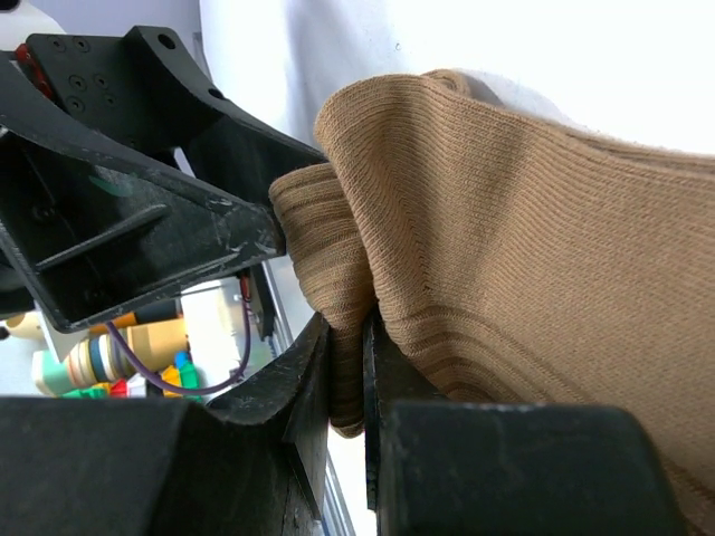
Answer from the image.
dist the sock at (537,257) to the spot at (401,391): 0.036 m
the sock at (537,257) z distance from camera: 0.084 m
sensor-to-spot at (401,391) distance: 0.082 m
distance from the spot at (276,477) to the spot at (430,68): 0.099 m
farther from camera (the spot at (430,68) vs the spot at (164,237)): the spot at (164,237)
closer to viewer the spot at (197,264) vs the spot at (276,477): the spot at (276,477)
